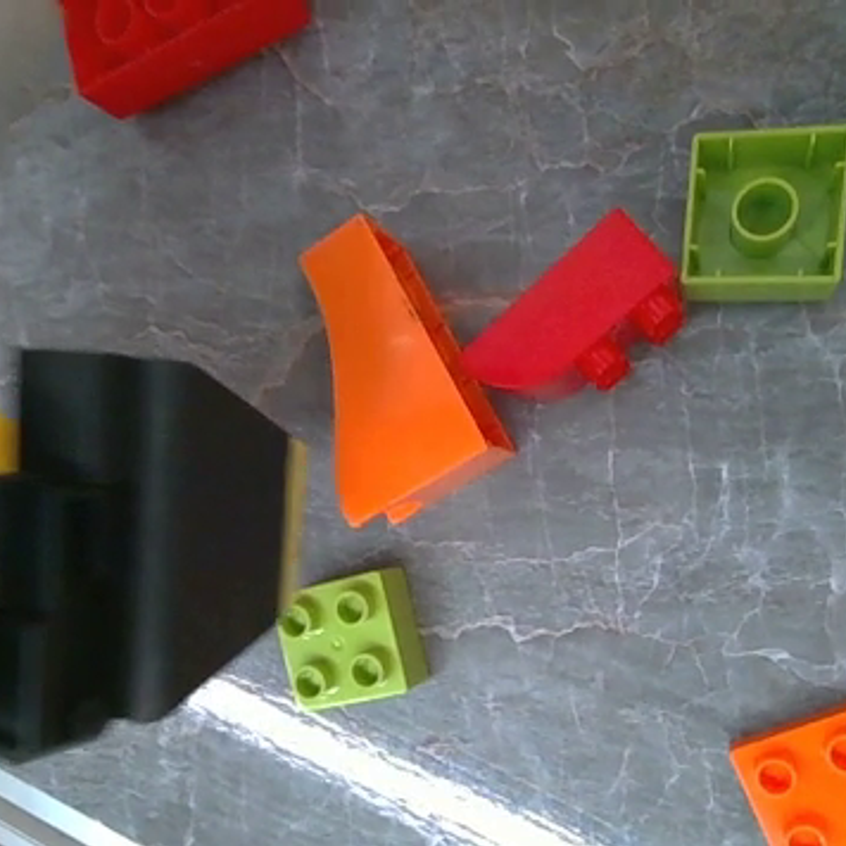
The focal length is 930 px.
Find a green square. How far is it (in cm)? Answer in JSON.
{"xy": [768, 210], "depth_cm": 19.7}
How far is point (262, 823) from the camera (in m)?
0.270
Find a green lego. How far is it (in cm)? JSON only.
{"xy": [350, 638], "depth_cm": 23.6}
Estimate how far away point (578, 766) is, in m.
0.237
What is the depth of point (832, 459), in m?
0.212
